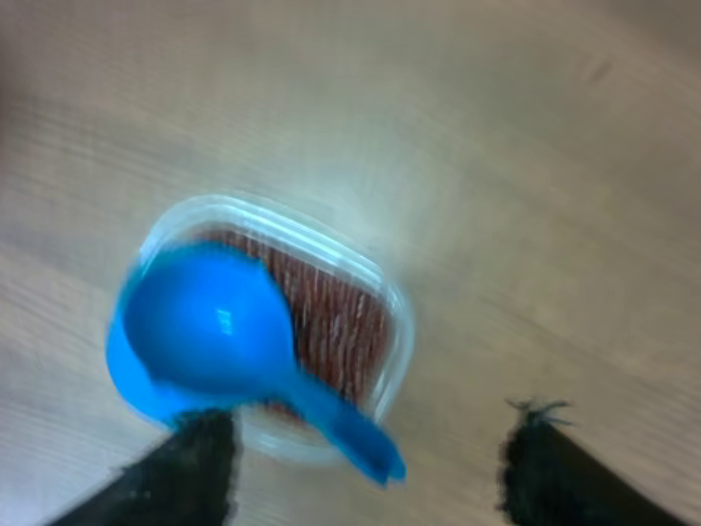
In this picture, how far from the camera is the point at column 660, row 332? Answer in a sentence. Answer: From where the picture was taken, the point at column 660, row 332 is about 34.3 cm away.
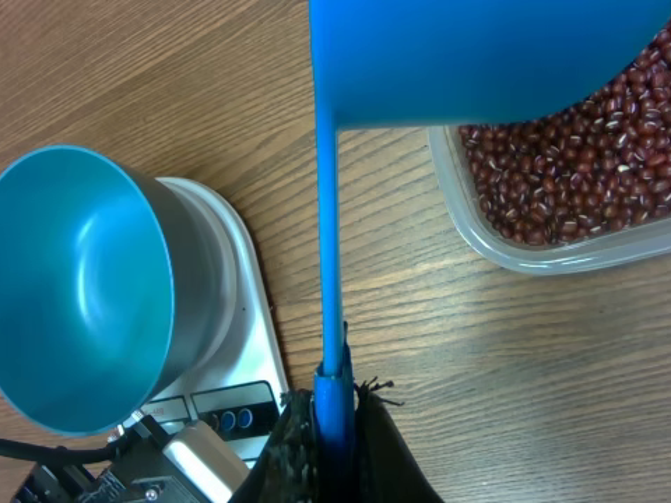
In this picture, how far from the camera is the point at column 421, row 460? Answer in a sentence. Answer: From where the picture was taken, the point at column 421, row 460 is about 29.3 cm away.
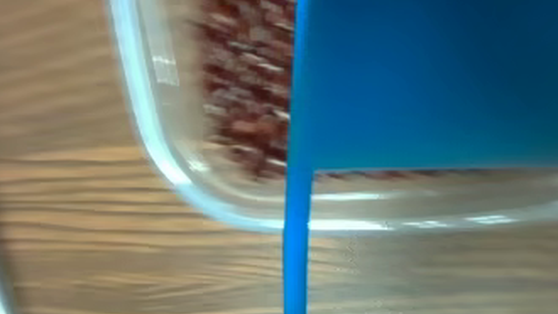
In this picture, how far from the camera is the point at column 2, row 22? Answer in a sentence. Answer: From where the picture was taken, the point at column 2, row 22 is about 27.0 cm away.
